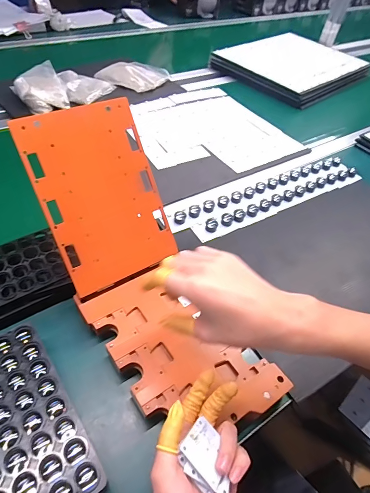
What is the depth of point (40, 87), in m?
0.809
